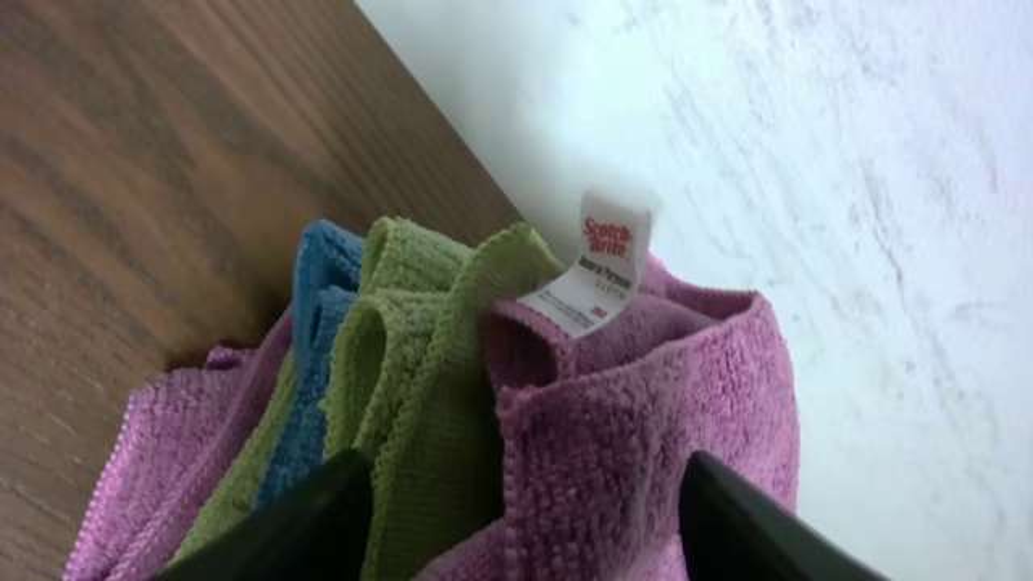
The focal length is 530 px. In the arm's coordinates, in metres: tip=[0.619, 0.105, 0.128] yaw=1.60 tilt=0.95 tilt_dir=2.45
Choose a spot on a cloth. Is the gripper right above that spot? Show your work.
Cloth: pixel (407, 370)
Going straight down, the gripper lands at: (516, 476)
Error right in the image ≈ -0.016 m
Error up in the image ≈ 0.018 m
Image right, in the arm's axes = (cos(yaw), sin(yaw)) = (cos(1.60), sin(1.60)) = (-0.029, 1.000)
Image up, in the arm's axes = (-sin(yaw), cos(yaw)) = (-1.000, -0.029)
Move = error right * image right + error up * image up = -0.016 * (-0.029, 1.000) + 0.018 * (-1.000, -0.029) = (-0.018, -0.017) m
New position = tip + move = (0.619, 0.105) + (-0.018, -0.017) = (0.601, 0.088) m
Length of the move = sqrt((-0.018)^2 + (-0.017)^2) = 0.025 m
Lined up (within 0.02 m)? 0.025 >= 0.02, so no
